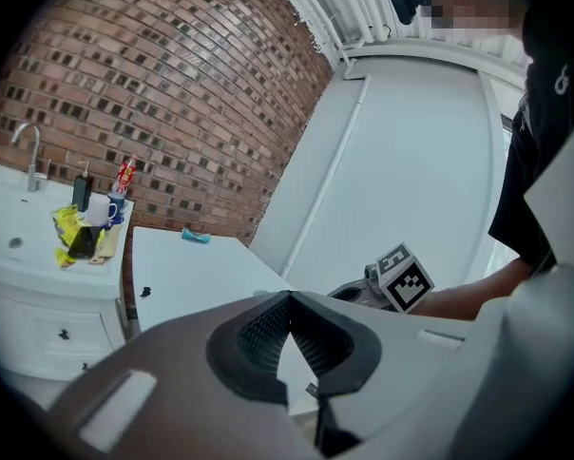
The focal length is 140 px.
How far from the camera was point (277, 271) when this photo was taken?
100.5 cm

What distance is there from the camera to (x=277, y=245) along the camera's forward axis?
3.402 ft

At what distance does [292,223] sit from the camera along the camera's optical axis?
0.99m

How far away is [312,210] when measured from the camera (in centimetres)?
88.9

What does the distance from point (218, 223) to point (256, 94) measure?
33.13 inches

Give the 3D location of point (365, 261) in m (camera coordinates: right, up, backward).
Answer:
(0.418, -0.174, -0.706)

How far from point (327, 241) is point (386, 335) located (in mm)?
815

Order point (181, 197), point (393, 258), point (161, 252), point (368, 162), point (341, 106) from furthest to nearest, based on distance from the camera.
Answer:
1. point (341, 106)
2. point (368, 162)
3. point (181, 197)
4. point (161, 252)
5. point (393, 258)

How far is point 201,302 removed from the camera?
363 mm

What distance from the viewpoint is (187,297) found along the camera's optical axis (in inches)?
13.74

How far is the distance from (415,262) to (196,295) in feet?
1.70

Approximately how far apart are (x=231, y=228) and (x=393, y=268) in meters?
0.98

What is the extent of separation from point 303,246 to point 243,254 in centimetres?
37.5

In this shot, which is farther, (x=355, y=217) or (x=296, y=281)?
(x=296, y=281)

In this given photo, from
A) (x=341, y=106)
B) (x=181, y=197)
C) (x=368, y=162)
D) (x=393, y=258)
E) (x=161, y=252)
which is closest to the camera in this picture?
(x=393, y=258)

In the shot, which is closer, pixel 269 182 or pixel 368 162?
pixel 368 162

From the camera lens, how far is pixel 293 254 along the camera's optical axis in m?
0.93

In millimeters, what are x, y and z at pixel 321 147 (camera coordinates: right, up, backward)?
(249, 593, -928)

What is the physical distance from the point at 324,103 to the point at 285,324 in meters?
1.47

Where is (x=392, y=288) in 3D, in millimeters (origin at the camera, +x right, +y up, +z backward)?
(136, -78, -156)

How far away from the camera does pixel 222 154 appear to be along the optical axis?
2.316 ft

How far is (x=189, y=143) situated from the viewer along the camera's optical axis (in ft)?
1.82

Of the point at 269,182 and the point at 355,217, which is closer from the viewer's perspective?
the point at 355,217
